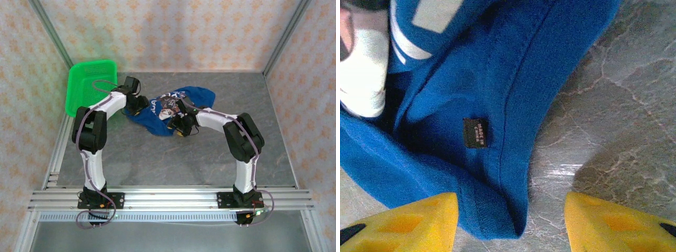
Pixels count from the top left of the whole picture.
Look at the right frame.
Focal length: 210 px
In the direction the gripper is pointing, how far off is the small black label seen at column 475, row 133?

16 millimeters forward.

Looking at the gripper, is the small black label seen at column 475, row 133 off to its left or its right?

Easy: left.

